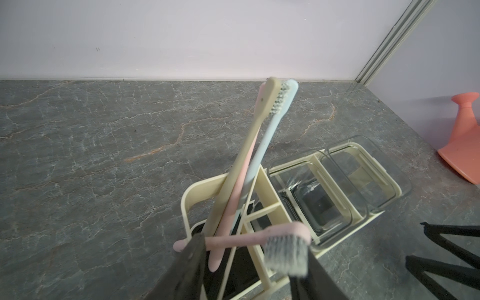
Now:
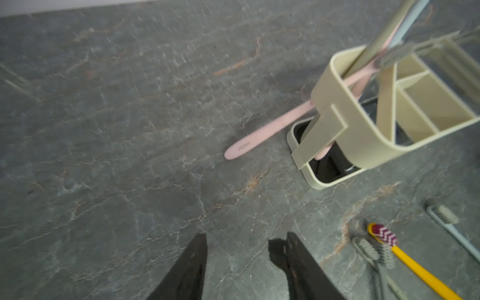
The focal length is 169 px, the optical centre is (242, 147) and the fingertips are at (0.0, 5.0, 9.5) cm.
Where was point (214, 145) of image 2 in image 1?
[94, 255]
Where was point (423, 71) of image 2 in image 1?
[276, 203]
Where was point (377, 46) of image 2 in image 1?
[235, 174]
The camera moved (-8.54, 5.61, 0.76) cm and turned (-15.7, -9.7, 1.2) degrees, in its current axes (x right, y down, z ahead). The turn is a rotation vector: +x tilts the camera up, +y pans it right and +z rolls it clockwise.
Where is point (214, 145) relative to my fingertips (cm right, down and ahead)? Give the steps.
Match in image 1: (94, 255)
Lens distortion: small
With the camera's turn undone = (94, 255) rotated by (15.7, 9.7, -1.2) degrees = (152, 193)
Shift in x = 152 - 214 = -62 px
Pixels from centre = 152 - 242 = -90 px
Depth = (focal length * move right - pixels from centre * move ahead) / shift = (169 * (-8.54) - (-90) * 0.76) / (-62) = (-1443.26 - (-68.4)) / (-62) = -1374.86 / (-62) = 22.2 cm
Right of the camera = (x - centre x) * depth / focal length = (214 - 242) * 22.2 / 169 = -3.7 cm
Down from the camera = (y - centre y) * depth / focal length = (145 - 147) * 22.2 / 169 = -0.3 cm
From the fingertips = (right, down, depth) - fingertips = (-3.7, -0.3, 22.2) - (0.0, 5.0, 9.5) = (-3.7, -5.3, 12.7) cm
Would the fingertips close on that exact spot? no
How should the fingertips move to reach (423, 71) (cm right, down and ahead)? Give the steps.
Match in image 1: (276, 203)
Lens distortion: small
With the camera's turn undone = (276, 203) rotated by (15.7, 9.7, -1.2) degrees = (305, 155)
Shift in x = 305 - 423 = -118 px
Pixels from centre = 305 - 242 = 63 px
Depth = (focal length * move right - pixels from centre * move ahead) / shift = (169 * (-8.54) - 63 * 0.76) / (-118) = (-1443.26 - 47.88) / (-118) = -1491.14 / (-118) = 12.6 cm
Right of the camera ≈ 13.6 cm
Down from the camera ≈ -5.3 cm
From the fingertips = (right, down, depth) - fingertips = (13.6, -5.3, 12.6) - (0.0, 5.0, 9.5) = (13.6, -10.3, 3.1) cm
Would the fingertips close on that exact spot? no
